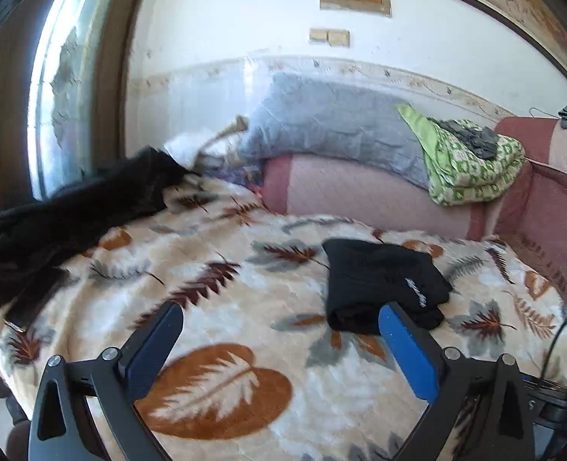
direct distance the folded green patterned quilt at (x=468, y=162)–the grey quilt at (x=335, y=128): 401 millimeters
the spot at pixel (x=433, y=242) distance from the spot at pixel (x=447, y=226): 135 millimeters
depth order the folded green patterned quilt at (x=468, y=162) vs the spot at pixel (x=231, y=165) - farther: The spot at pixel (x=231, y=165)
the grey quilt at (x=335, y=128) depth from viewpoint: 617 millimeters
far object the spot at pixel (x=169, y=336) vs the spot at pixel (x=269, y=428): The spot at pixel (x=269, y=428)
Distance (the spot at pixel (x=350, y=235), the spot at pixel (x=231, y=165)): 427 millimeters
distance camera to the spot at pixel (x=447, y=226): 605 millimeters
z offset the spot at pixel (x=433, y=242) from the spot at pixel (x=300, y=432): 400 millimeters
